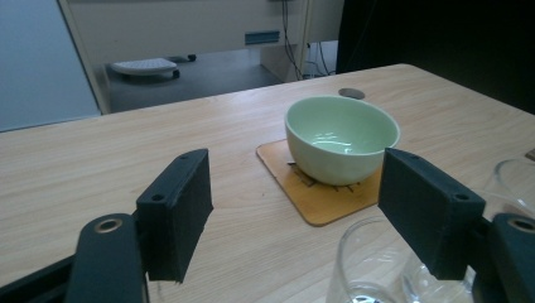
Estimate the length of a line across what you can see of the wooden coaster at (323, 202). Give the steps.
True span ~ 11.2 cm
Edges: (273, 175), (372, 205)
Apparent span = sqrt((372 - 273)**2 + (205 - 175)**2) = 103 px
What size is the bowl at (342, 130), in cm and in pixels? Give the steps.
True span ~ 11.2 cm
Edges: (288, 140), (398, 140)
Apparent span = 398 - 288 = 110 px
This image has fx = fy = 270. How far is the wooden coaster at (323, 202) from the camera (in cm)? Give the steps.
Distance from the camera = focal length * true span / apparent span = 270 * 11.2 / 103 = 29.4 cm
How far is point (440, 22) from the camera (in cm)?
128.6
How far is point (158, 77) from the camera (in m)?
1.920
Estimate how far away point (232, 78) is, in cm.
196.5
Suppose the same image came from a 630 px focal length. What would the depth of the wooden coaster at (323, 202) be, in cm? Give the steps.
Distance from the camera = focal length * true span / apparent span = 630 * 11.2 / 103 = 68.5 cm
